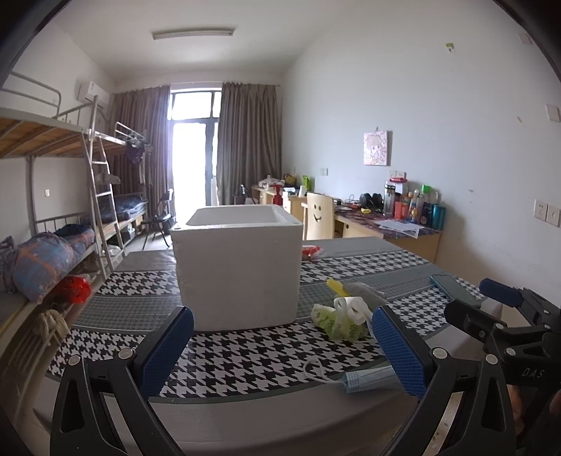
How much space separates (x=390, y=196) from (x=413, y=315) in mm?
1182

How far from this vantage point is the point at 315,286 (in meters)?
0.449

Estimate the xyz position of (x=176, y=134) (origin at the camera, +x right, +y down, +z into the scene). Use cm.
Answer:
(-194.5, -202.4, 324.7)

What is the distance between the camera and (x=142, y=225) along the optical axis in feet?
9.841

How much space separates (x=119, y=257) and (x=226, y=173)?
2.361m

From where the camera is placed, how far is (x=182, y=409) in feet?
0.535

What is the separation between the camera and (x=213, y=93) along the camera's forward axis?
3212mm

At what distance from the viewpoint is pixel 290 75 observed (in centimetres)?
299.1

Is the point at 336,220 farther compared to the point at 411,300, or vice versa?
the point at 336,220

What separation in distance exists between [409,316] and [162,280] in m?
0.518

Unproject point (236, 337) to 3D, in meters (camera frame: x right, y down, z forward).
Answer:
(-0.067, 0.136, 0.291)

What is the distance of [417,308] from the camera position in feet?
1.162

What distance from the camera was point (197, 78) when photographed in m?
2.876

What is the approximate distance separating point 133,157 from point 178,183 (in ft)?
4.179

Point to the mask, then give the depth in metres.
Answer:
(365, 379), 0.184 metres

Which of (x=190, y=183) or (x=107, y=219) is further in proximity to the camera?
(x=190, y=183)

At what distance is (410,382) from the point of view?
6.0 centimetres

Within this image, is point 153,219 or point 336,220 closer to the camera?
point 336,220
